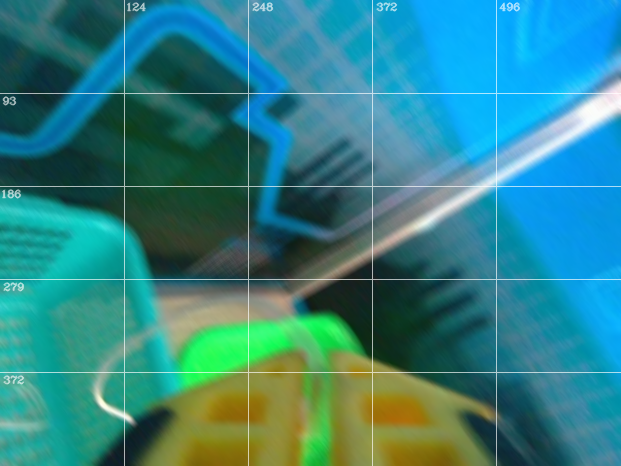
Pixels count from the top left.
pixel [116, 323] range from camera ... 31.3 centimetres
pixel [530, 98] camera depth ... 48.9 centimetres
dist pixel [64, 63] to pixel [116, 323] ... 20.2 centimetres
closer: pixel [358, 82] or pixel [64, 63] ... pixel [64, 63]
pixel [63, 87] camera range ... 21.8 centimetres
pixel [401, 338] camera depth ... 67.7 centimetres
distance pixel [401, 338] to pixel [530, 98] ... 43.0 centimetres
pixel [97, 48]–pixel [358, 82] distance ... 20.2 centimetres
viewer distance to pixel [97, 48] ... 20.7 centimetres
